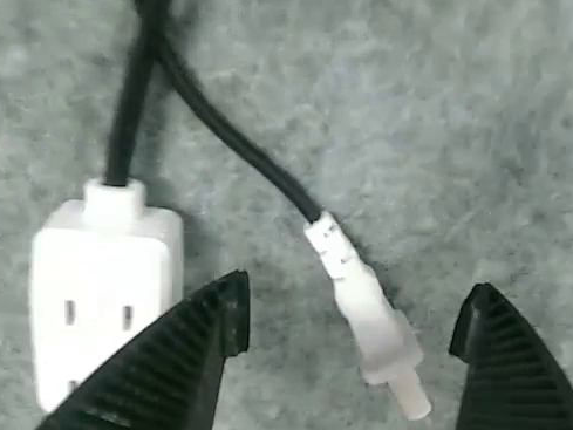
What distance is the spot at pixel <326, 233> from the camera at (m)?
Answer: 0.121m.
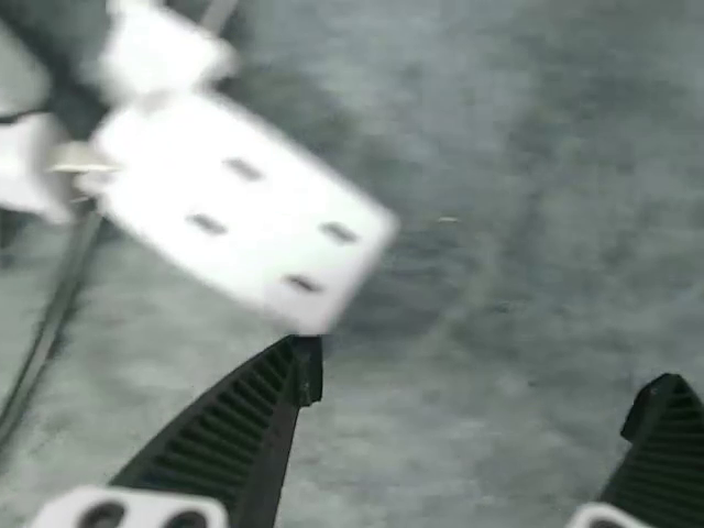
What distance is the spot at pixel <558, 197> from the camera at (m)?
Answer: 0.116m.
